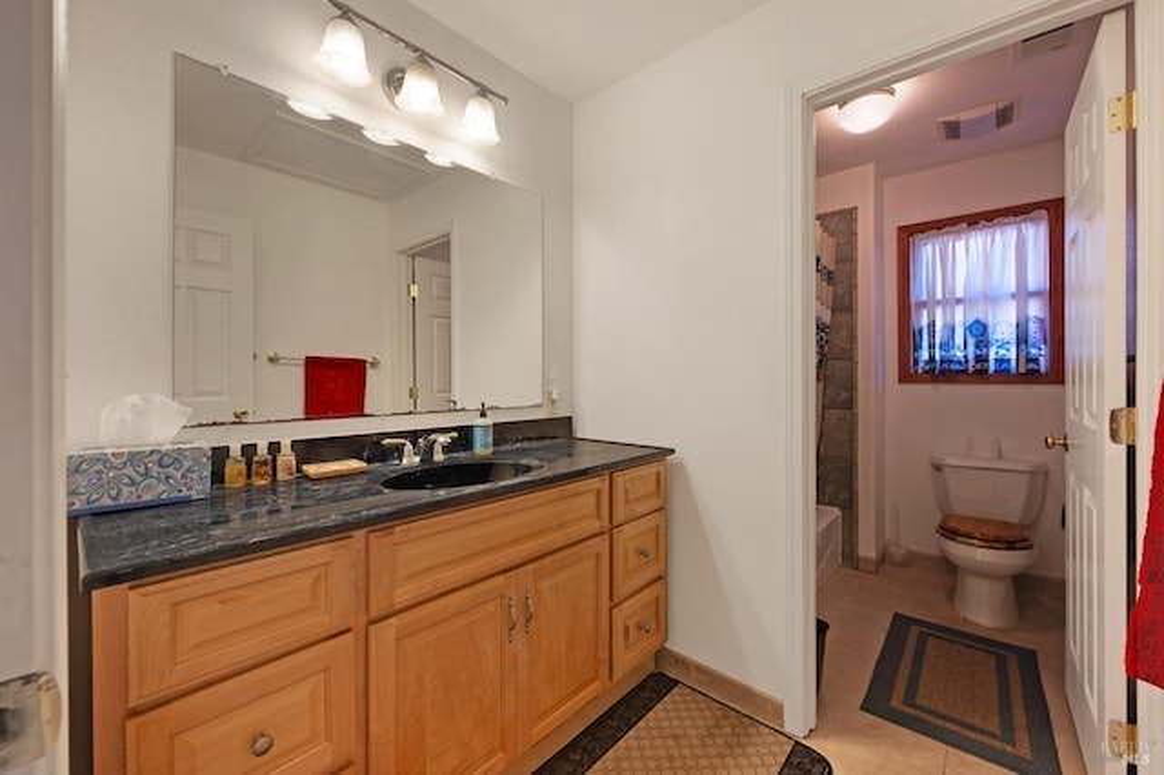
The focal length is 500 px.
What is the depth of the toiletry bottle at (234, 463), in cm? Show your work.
Edges: (236, 444), (236, 488)
Actual size ~ 11.4 cm
Size in pixels = 488 - 444 = 44 px
Depth = focal length * actual size / size in pixels = 500 * 11.4 / 44 = 129.5 cm
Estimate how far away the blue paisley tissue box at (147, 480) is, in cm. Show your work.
Edges: (66, 483), (211, 475)
Actual size ~ 31.9 cm
Size in pixels = sqrt((211 - 66)**2 + (483 - 475)**2) = 145 px
Depth = focal length * actual size / size in pixels = 500 * 31.9 / 145 = 110.0 cm
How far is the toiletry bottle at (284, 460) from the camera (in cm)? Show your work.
Edges: (286, 439), (286, 481)
Actual size ~ 11.6 cm
Size in pixels = 481 - 439 = 42 px
Depth = focal length * actual size / size in pixels = 500 * 11.6 / 42 = 138.1 cm
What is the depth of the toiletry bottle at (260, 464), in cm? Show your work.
Edges: (261, 448), (261, 485)
Actual size ~ 10.0 cm
Size in pixels = 485 - 448 = 37 px
Depth = focal length * actual size / size in pixels = 500 * 10.0 / 37 = 135.1 cm
